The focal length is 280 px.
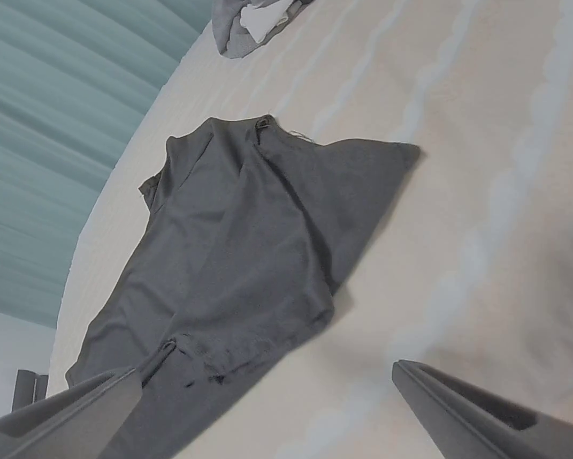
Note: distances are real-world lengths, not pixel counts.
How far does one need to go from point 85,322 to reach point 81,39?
4.710 ft

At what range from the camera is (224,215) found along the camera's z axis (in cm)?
25.6

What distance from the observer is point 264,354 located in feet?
0.532

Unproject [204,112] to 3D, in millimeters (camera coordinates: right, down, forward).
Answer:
(-145, -212, 463)

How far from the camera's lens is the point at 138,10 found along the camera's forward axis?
1091 mm

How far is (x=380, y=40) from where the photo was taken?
0.212 metres

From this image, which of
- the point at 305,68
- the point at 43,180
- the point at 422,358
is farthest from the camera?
the point at 43,180

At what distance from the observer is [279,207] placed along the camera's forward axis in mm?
211

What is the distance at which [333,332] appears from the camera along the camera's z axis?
5.68 inches

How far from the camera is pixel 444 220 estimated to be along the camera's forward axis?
129 millimetres

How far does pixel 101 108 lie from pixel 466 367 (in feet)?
5.822

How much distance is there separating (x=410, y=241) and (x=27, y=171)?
1969 mm

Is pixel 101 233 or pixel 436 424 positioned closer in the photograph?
pixel 436 424

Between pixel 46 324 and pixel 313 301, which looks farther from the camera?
pixel 46 324

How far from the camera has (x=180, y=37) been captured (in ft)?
4.181

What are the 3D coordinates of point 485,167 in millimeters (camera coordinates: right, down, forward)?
(100, -30, 122)

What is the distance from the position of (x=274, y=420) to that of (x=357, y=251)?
0.109 meters

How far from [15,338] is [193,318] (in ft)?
8.587

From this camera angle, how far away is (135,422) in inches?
8.89

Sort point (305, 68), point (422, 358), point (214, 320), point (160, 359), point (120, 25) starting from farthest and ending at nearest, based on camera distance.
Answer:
1. point (120, 25)
2. point (305, 68)
3. point (160, 359)
4. point (214, 320)
5. point (422, 358)

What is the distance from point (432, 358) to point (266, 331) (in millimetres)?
98

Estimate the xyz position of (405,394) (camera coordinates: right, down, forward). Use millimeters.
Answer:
(42, 57, 85)

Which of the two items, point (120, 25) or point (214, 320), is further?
point (120, 25)
